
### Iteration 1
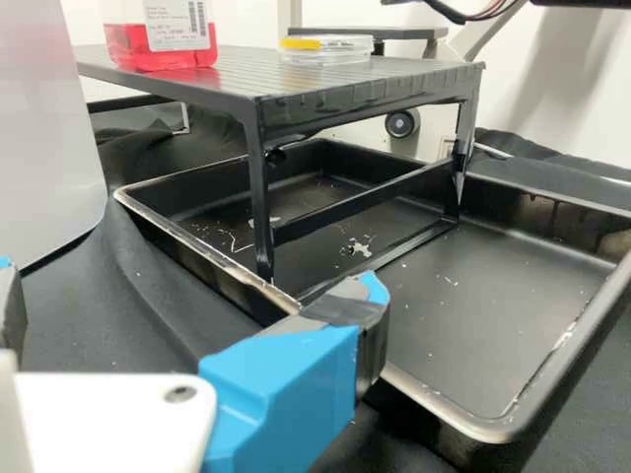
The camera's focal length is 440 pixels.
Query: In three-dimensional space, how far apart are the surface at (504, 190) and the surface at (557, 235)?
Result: About 0.057 m.
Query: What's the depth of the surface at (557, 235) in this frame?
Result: About 0.378 m.
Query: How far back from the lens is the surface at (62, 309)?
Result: About 0.306 m.
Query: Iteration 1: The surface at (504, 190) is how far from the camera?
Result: About 0.398 m.
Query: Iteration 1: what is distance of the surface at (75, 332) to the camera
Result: About 0.286 m.

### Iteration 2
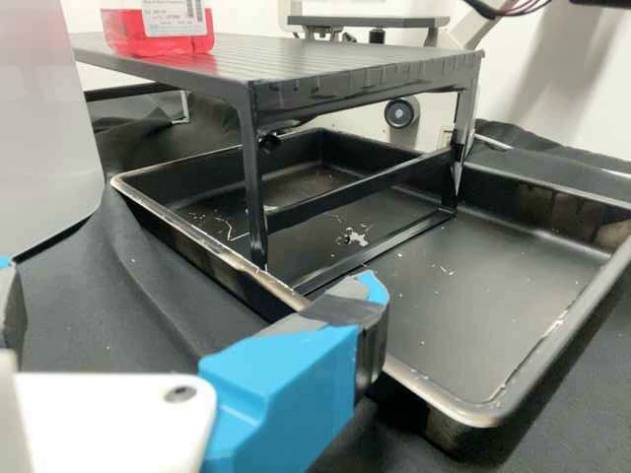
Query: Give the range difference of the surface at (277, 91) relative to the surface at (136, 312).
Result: About -0.053 m.

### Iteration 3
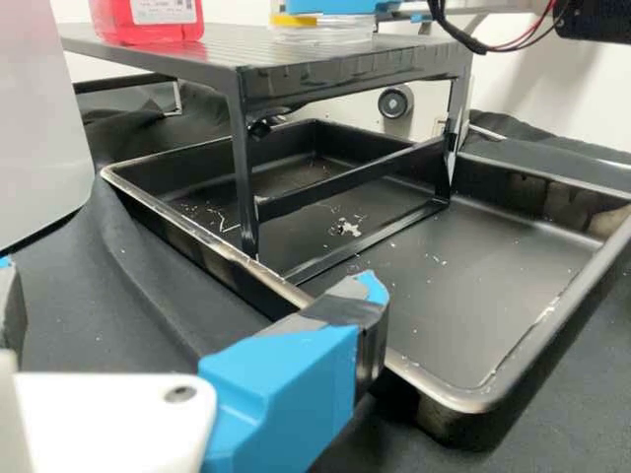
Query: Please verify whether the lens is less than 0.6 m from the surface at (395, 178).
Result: Yes.
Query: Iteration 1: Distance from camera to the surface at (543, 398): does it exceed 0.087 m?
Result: Yes.
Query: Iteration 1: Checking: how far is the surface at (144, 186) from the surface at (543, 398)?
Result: About 0.346 m.
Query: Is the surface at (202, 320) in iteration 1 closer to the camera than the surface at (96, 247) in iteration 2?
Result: Yes.
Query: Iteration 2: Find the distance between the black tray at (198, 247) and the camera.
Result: About 0.309 m.
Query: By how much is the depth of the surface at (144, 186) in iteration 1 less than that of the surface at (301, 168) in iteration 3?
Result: 0.102 m.
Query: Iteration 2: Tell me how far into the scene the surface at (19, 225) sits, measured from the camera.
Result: About 0.340 m.
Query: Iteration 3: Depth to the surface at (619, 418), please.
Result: About 0.216 m.
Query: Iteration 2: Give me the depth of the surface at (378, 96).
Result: About 0.287 m.
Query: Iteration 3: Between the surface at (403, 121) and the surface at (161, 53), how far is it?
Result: About 0.324 m.
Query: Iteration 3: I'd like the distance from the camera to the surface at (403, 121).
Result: About 0.528 m.
